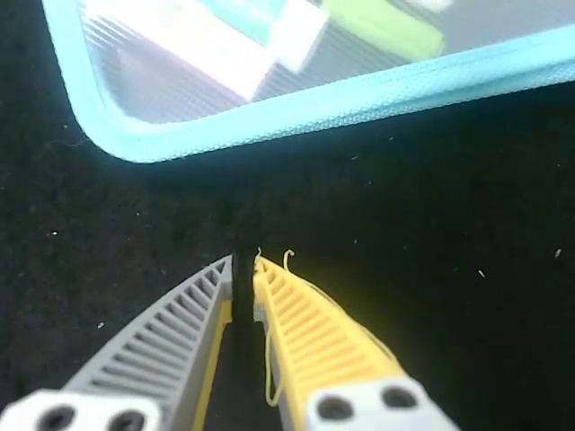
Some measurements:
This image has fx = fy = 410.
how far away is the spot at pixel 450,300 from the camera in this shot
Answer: Roughly 141 mm.
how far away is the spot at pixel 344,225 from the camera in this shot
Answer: Roughly 143 mm.
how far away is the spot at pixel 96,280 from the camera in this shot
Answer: Roughly 140 mm.
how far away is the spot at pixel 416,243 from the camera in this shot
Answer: Roughly 143 mm.
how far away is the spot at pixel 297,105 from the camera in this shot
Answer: Roughly 125 mm.
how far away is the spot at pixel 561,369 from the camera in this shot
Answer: Roughly 139 mm.
